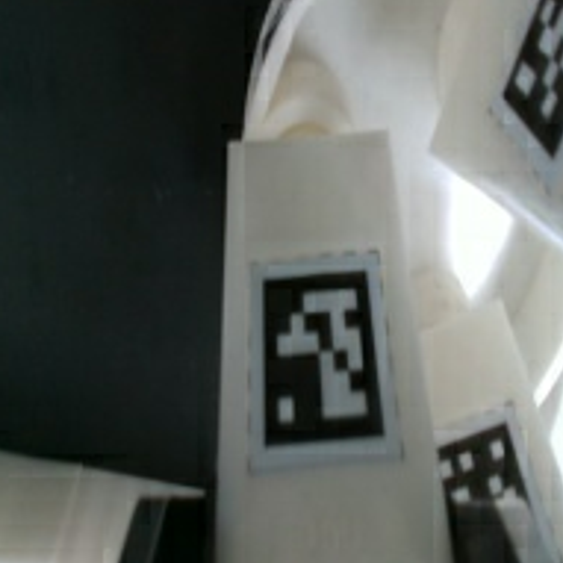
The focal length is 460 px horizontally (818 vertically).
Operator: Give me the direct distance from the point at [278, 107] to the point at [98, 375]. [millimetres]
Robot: 86 mm
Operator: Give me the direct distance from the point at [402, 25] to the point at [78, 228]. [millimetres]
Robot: 109 mm
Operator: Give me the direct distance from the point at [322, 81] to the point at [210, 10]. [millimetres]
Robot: 35 mm
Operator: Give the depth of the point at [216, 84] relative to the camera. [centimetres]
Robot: 14.3 cm
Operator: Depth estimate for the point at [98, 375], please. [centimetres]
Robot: 16.9 cm
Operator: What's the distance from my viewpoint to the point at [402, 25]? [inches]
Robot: 5.4 in
